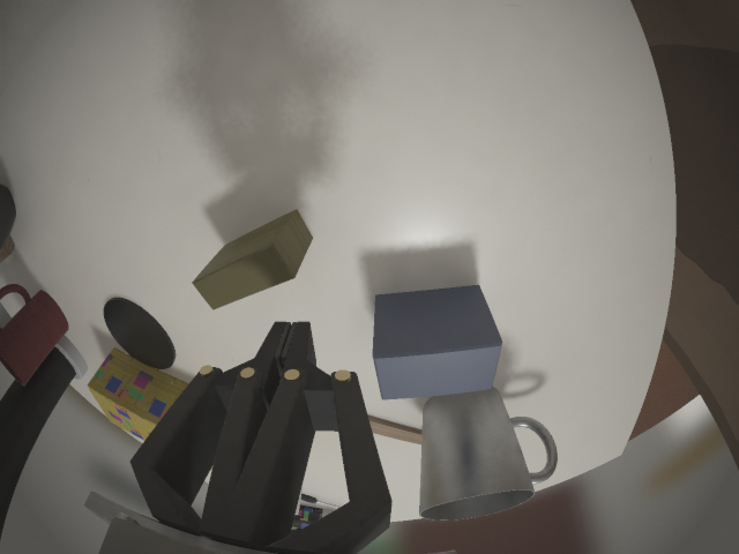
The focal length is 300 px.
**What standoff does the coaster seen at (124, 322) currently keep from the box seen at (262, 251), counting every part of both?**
11.4 centimeters

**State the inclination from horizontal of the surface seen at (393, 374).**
0°

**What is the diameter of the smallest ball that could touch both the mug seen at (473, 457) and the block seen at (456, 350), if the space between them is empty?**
5.8 centimeters

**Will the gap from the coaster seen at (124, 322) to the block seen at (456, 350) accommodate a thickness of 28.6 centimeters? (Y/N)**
N

